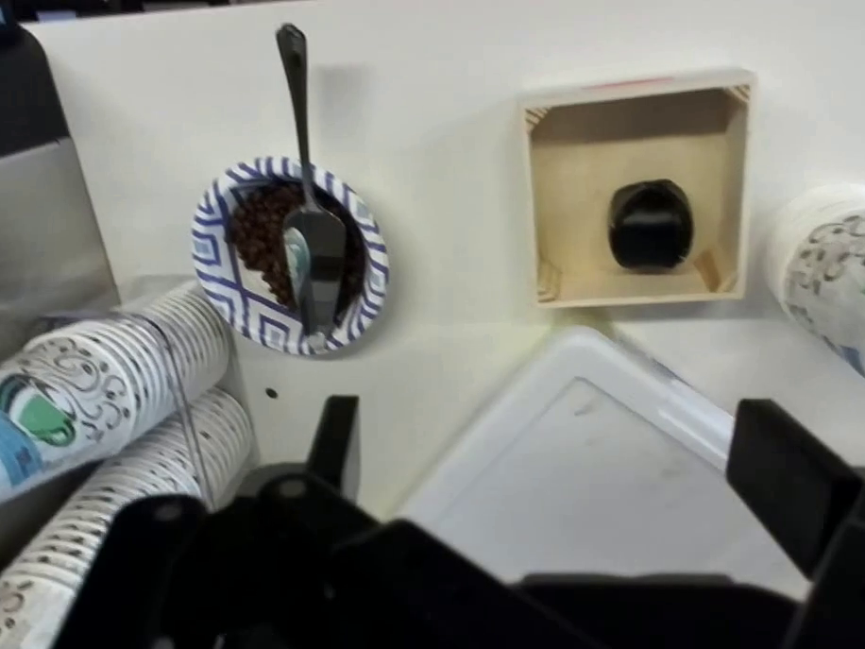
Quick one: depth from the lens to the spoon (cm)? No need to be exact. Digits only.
49

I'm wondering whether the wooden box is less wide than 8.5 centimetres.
nope

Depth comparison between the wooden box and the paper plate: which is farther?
paper plate

